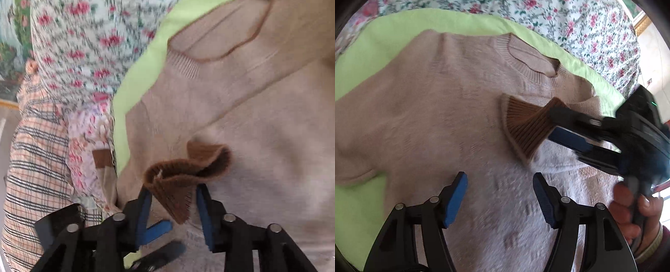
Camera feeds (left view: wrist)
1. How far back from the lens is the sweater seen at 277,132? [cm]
It's about 9.5 cm away.
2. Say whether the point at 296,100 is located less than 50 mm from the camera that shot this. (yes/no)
No
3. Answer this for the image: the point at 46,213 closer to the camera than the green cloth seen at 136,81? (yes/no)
No
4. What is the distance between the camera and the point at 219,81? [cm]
Maybe 14.4 cm.
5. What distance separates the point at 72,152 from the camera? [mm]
About 523 mm from the camera.
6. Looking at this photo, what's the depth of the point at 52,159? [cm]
51.2 cm.
